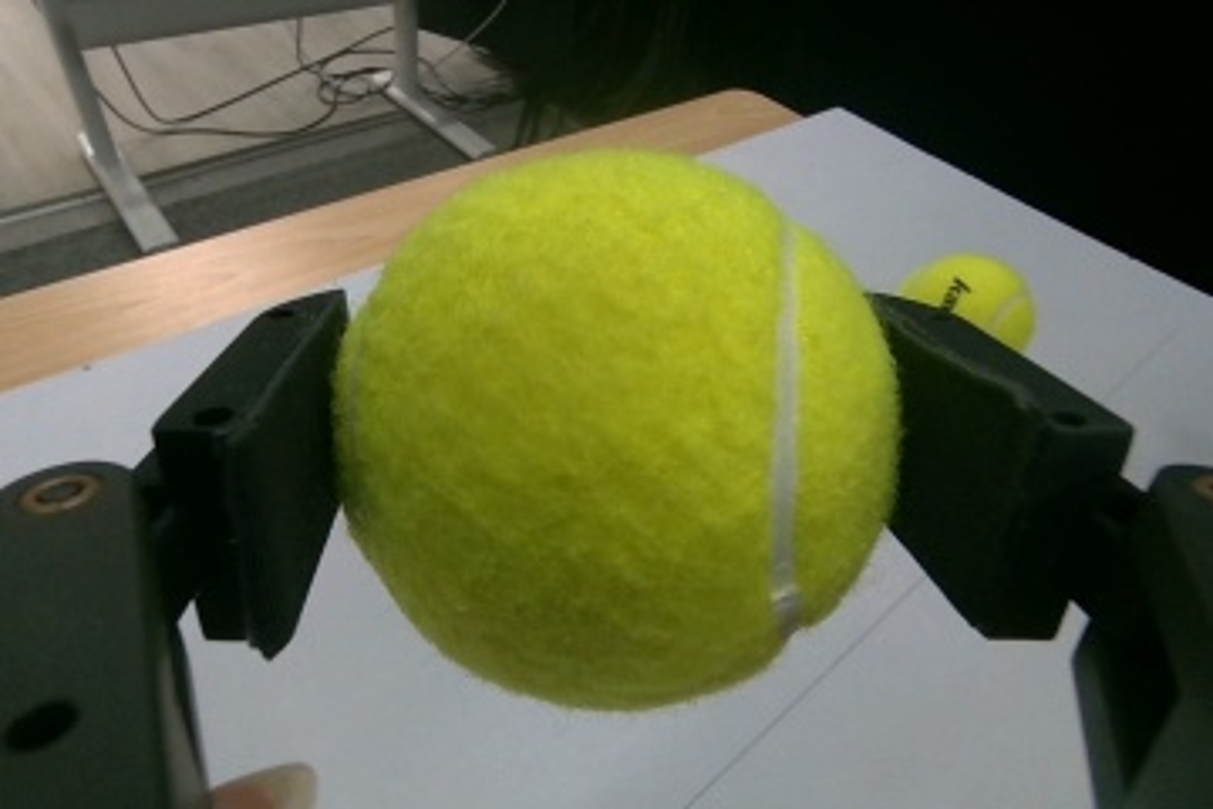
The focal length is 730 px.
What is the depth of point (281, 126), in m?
1.89
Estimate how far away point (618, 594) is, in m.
0.07
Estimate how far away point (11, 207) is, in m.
1.51
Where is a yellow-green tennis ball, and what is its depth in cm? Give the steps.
Location: (972, 284)
Endpoints: (926, 266), (1032, 316)
Span in the image = √((1032 − 926)² + (316 − 266)²) = 117 px
Real span ≈ 5.4 cm
Distance = focal length × real span / span in the image = 730 × 5.4 / 117 = 33.7 cm
